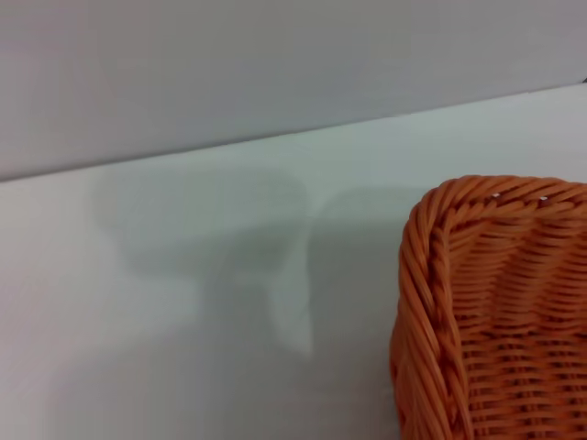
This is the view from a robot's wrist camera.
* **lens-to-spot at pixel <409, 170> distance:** 41.4 centimetres.
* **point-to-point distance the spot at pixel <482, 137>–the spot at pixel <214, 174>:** 20.8 centimetres.
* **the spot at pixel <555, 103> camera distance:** 45.4 centimetres.
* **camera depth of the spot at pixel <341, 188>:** 40.1 centimetres.
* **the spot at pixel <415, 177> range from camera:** 41.1 centimetres.
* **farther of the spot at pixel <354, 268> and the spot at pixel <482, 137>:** The spot at pixel <482, 137>.
